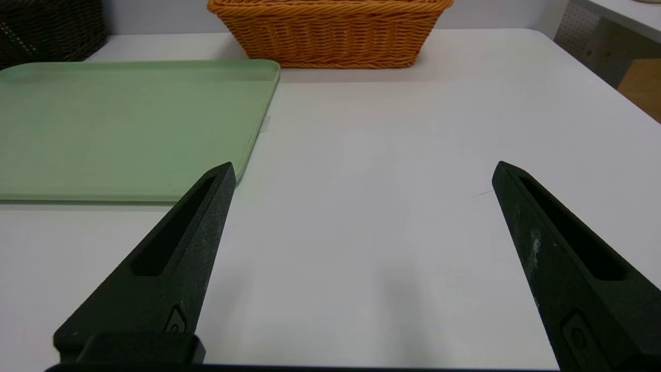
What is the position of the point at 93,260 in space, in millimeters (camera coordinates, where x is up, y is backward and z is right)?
(-50, -226, -159)

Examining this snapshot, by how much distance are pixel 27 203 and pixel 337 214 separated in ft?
0.810

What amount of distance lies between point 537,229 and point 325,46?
0.387 m

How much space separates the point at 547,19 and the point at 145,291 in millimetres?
683

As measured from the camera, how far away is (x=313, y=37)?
411mm

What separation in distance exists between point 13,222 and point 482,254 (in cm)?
34.0

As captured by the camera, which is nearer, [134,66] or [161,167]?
[161,167]

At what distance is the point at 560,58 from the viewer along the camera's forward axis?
1.480 feet

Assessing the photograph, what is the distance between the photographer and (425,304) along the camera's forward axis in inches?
7.66

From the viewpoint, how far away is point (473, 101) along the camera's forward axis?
1.216 ft

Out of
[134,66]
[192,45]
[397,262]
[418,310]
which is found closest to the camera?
[418,310]

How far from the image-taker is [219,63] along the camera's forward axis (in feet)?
1.468

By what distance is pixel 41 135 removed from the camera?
13.34 inches

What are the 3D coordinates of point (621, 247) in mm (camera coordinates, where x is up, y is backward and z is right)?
(-40, -219, 193)

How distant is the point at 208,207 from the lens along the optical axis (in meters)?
0.094

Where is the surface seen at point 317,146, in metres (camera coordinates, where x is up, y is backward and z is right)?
(0.037, -0.315, -0.012)

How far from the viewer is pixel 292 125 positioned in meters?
0.345

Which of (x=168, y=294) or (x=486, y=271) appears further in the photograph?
(x=486, y=271)

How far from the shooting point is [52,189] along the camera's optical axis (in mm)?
280

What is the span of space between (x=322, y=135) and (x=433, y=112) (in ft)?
0.402

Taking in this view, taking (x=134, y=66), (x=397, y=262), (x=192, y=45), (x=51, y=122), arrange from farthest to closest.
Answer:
(x=192, y=45) > (x=134, y=66) > (x=51, y=122) > (x=397, y=262)

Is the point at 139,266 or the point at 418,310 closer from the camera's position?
the point at 139,266

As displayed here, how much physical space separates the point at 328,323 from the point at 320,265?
39mm
